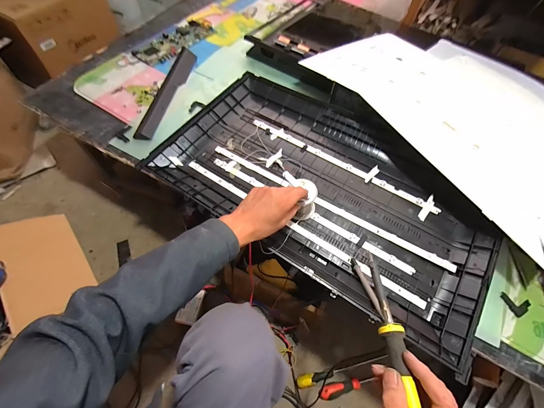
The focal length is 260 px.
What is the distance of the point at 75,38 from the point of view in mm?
1015

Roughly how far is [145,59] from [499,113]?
0.996 m

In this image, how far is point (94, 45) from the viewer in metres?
1.087

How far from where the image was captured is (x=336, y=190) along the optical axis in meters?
0.605

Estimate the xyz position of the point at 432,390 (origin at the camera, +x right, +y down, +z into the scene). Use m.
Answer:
(0.155, 0.180, 0.256)

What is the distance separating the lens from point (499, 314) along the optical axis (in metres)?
0.503

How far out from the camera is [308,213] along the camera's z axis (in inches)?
22.54

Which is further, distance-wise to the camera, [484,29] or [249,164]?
[484,29]

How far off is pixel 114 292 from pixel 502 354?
64.3 cm

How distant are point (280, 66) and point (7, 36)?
0.906 meters

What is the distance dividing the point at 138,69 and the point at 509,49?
1236 millimetres

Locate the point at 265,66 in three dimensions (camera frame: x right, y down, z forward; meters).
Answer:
(-0.021, -0.448, 0.862)

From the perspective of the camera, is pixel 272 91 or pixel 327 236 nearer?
pixel 327 236

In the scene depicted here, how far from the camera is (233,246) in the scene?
1.329 feet

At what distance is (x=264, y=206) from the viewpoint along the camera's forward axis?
16.92 inches

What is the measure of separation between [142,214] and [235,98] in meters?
0.482

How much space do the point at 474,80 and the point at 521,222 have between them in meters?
0.439

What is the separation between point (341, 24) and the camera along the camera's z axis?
170.1 cm

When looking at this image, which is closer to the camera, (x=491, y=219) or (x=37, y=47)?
(x=491, y=219)

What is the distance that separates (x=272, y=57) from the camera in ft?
2.743

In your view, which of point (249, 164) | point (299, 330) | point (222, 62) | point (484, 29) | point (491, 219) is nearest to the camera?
point (491, 219)

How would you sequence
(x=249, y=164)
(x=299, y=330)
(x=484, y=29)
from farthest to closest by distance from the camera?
(x=484, y=29) > (x=299, y=330) > (x=249, y=164)

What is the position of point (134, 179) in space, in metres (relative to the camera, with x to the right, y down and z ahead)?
(-0.453, -0.080, 0.872)
